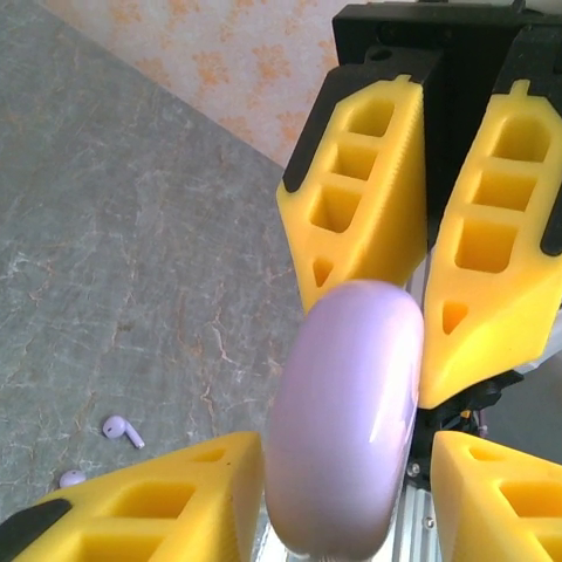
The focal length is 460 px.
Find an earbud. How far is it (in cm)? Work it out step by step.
Pixel: (117, 426)
Endpoints: (104, 423), (139, 436)
Apparent size = √((139 − 104)² + (436 − 423)²) = 37 px
Real size ≈ 2.7 cm
Distance = focal length × real size / apparent size = 460 × 2.7 / 37 = 33.6 cm
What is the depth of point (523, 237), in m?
0.086
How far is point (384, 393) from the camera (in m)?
0.074
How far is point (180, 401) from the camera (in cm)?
39.2
